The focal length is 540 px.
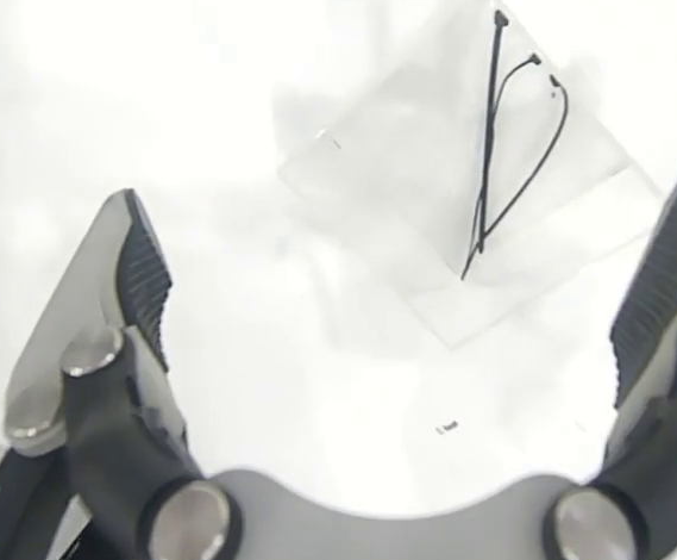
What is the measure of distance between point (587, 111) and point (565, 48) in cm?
2.5

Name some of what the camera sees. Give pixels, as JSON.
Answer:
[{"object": "clear plastic sheet", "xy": [540, 268]}]

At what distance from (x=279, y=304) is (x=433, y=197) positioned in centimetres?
9.6

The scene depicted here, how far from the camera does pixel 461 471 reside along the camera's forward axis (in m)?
0.295

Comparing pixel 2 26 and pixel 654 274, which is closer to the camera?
pixel 654 274

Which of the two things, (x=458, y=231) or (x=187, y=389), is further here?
(x=187, y=389)

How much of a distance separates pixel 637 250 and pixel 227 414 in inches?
8.86

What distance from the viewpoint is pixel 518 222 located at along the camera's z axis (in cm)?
21.0

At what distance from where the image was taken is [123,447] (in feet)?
0.260

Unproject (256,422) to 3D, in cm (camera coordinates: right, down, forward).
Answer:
(-4.2, 7.1, 31.6)

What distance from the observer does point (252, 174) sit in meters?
0.231

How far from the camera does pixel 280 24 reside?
7.49 inches

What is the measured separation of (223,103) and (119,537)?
0.177 meters

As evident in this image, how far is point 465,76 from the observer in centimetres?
18.3

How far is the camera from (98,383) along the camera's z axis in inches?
3.32

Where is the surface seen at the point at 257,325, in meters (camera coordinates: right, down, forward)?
(-0.038, 0.018, 0.278)

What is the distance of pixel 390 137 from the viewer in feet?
0.671

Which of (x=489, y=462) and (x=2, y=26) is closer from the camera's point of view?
(x=2, y=26)
